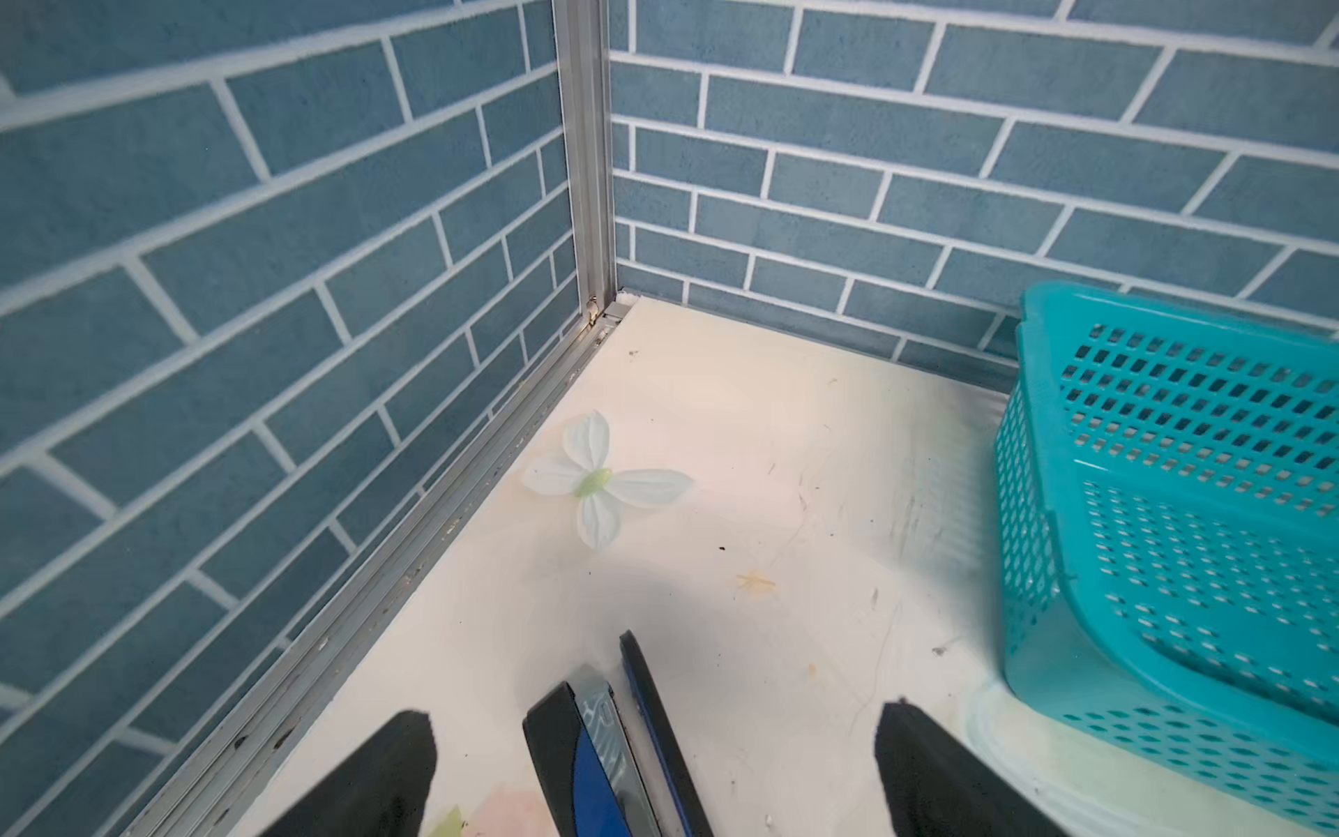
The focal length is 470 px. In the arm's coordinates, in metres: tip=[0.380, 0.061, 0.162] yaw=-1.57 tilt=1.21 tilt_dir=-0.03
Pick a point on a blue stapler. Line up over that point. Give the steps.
Blue stapler: pixel (602, 754)
Where the gripper would land: (634, 817)
Error right in the image ≈ -0.016 m
Error up in the image ≈ 0.022 m
Image right, in the arm's axes = (cos(yaw), sin(yaw)) = (cos(-1.57), sin(-1.57)) = (0.001, -1.000)
Image up, in the arm's axes = (-sin(yaw), cos(yaw)) = (1.000, 0.001)
Move = error right · image right + error up · image up = -0.016 · (0.001, -1.000) + 0.022 · (1.000, 0.001) = (0.022, 0.016) m
Goal = tip + move = (0.380, 0.061) + (0.022, 0.016) = (0.402, 0.077) m
Length of the move = √(0.022² + 0.016²) = 0.027 m
Already lined up (within 0.02 m)? 0.027 ≥ 0.02, so no
